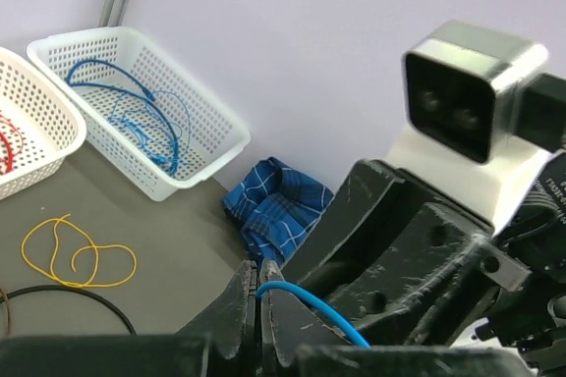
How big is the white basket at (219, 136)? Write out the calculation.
Physical span ≈ 35.9 cm
Edge pixels: (60, 34), (213, 174)
Apparent span = √((213 - 60)² + (174 - 34)²) = 207 px
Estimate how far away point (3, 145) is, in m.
0.592
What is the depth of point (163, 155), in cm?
76.3
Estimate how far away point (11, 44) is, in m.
0.650
